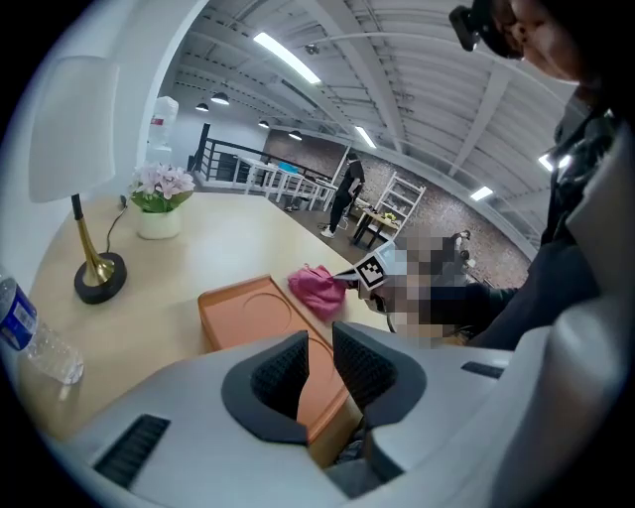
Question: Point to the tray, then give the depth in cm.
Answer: (248, 312), 22 cm

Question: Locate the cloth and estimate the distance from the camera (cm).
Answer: (316, 289), 38 cm

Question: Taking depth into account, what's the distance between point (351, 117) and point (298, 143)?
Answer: Approximately 282 cm.

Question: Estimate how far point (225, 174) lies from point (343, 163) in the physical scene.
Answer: About 387 cm, straight-line.

